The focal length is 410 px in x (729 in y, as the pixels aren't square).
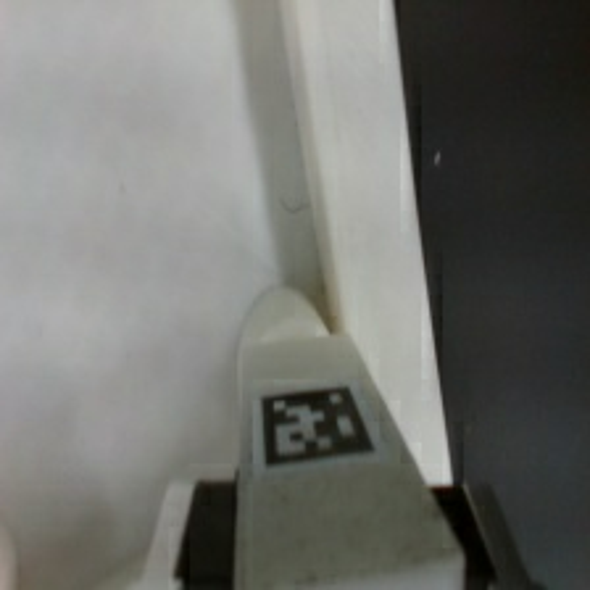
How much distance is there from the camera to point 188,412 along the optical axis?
14.5cm

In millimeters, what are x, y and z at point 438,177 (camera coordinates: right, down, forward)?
(52, -24, 155)

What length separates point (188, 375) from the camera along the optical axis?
0.469 feet

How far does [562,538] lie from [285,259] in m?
0.147

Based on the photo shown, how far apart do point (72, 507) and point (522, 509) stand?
178 mm

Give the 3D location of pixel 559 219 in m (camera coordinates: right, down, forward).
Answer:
(0.103, -0.016, 0.166)

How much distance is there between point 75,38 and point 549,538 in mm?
215

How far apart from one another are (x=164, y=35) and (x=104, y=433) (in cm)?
7.6

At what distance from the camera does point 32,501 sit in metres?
0.140

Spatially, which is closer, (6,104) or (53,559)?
(6,104)

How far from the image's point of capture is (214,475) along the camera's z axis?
0.149m

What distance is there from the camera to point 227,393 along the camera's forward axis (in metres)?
0.146

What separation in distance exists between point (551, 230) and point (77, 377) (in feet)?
0.583

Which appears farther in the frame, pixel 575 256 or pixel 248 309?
pixel 575 256

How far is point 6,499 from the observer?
0.138 meters

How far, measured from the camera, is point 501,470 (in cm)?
17.6

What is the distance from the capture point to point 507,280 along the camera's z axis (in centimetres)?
16.5

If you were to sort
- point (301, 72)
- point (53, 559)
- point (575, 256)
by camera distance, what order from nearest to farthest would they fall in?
point (301, 72) → point (53, 559) → point (575, 256)

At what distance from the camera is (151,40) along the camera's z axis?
12.8 cm

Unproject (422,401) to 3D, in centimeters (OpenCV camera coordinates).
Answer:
(3.9, 2.0, 13.3)

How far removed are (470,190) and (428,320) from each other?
0.149 feet

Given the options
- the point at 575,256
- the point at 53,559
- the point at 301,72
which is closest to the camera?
the point at 301,72

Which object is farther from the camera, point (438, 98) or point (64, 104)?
point (438, 98)
